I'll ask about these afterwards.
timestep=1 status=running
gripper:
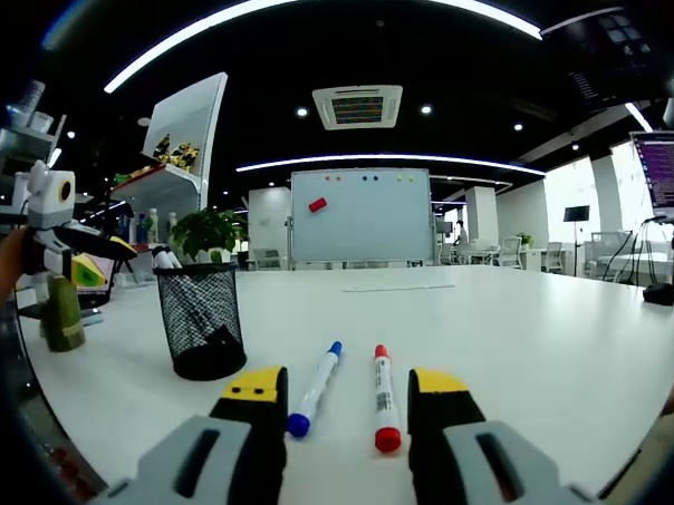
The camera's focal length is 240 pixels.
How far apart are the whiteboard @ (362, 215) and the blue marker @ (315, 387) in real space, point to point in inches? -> Approx. 52.3 inches
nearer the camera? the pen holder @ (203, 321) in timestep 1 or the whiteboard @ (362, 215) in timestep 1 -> The pen holder
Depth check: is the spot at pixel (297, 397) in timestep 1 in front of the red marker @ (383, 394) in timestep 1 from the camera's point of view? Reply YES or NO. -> NO
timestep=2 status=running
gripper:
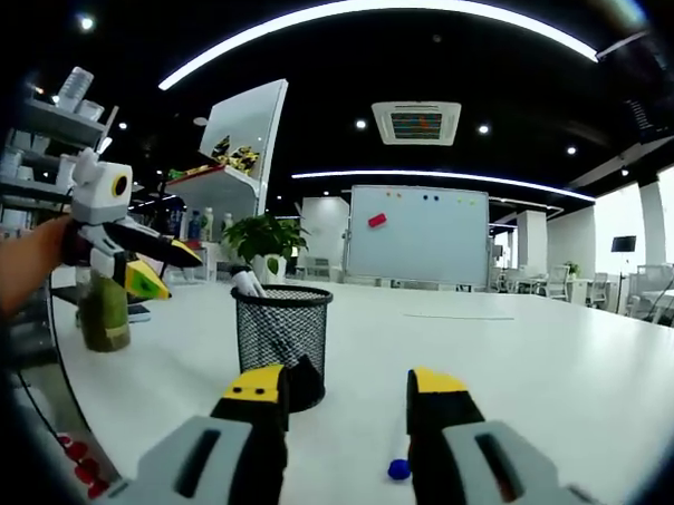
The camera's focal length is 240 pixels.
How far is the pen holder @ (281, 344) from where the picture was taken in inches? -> Approx. 6.2 inches
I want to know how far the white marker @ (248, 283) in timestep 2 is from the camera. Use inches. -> Approx. 7.4 inches
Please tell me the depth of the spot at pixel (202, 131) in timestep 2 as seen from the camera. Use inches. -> Approx. 116.8 inches
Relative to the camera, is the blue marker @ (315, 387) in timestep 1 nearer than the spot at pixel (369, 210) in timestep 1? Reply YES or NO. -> YES
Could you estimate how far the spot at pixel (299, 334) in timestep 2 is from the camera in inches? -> Approx. 6.4 inches
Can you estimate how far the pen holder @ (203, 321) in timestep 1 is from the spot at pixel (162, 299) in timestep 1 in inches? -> Approx. 1.7 inches
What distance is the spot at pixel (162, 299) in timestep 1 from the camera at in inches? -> Approx. 6.1 inches
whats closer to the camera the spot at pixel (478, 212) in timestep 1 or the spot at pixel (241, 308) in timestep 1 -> The spot at pixel (241, 308) in timestep 1
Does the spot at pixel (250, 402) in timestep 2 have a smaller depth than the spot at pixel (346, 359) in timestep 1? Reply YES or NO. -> YES
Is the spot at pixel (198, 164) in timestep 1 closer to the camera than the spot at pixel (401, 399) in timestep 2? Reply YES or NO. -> NO
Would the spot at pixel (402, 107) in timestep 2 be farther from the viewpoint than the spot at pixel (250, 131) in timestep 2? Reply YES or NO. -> YES
